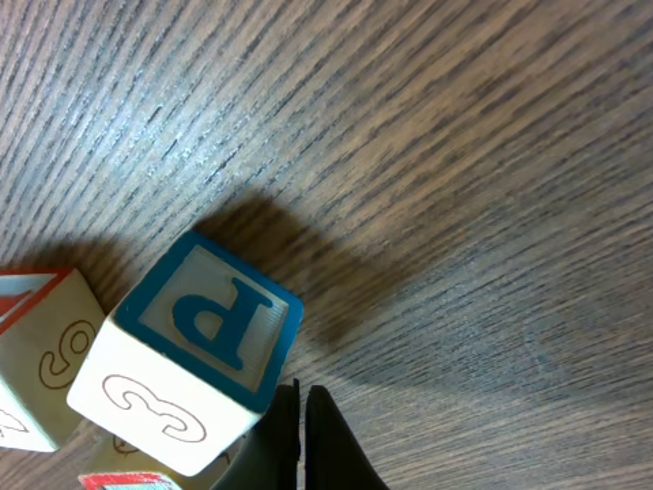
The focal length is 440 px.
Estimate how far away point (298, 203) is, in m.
0.081
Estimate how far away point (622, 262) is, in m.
0.072
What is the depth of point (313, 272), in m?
0.089
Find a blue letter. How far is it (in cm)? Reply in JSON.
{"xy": [192, 304], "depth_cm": 7.9}
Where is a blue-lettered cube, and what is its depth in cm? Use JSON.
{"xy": [174, 385], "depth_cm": 7.4}
